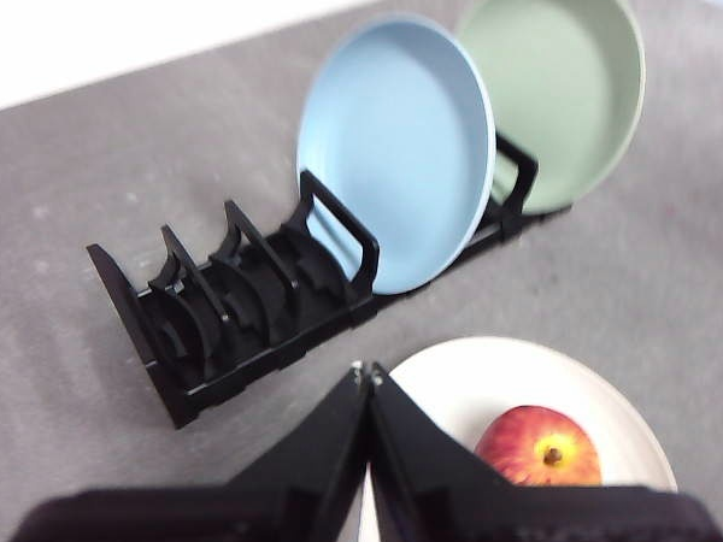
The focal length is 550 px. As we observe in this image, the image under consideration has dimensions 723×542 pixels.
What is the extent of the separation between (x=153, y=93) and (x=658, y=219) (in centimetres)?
57.0

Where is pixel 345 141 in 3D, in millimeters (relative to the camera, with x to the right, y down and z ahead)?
(-14, -111, 470)

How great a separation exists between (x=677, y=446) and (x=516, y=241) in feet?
0.683

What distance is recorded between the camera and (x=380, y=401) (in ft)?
0.351

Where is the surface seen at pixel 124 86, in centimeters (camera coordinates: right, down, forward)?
(-28.5, -22.3, 66.5)

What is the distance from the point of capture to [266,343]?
0.405m

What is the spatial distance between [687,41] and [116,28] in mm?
739

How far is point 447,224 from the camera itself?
1.283 feet

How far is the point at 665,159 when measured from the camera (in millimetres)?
578

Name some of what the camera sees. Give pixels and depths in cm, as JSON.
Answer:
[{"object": "apple", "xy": [539, 447], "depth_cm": 30.9}, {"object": "plate", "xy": [454, 390], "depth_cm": 39.3}]

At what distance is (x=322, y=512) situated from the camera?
0.243ft

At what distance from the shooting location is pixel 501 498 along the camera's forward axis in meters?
0.055

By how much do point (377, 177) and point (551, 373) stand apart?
0.663 feet

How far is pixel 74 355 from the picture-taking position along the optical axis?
1.381ft

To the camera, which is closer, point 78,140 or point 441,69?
point 441,69

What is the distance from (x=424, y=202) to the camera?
411 mm

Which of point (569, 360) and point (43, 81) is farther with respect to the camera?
point (43, 81)

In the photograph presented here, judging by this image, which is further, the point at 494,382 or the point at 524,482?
the point at 494,382
